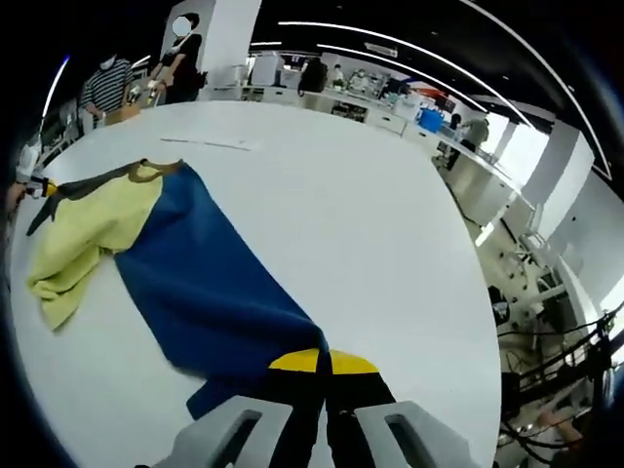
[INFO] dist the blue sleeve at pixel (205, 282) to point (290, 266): 7.3 centimetres
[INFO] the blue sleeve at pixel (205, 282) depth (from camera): 14.7 centimetres
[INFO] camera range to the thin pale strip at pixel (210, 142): 35.3 centimetres
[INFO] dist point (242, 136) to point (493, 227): 343.3 centimetres
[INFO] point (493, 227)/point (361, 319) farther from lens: Point (493, 227)
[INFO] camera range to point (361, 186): 30.3 centimetres
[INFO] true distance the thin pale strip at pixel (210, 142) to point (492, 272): 244.1 centimetres
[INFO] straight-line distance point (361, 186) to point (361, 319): 21.9 centimetres
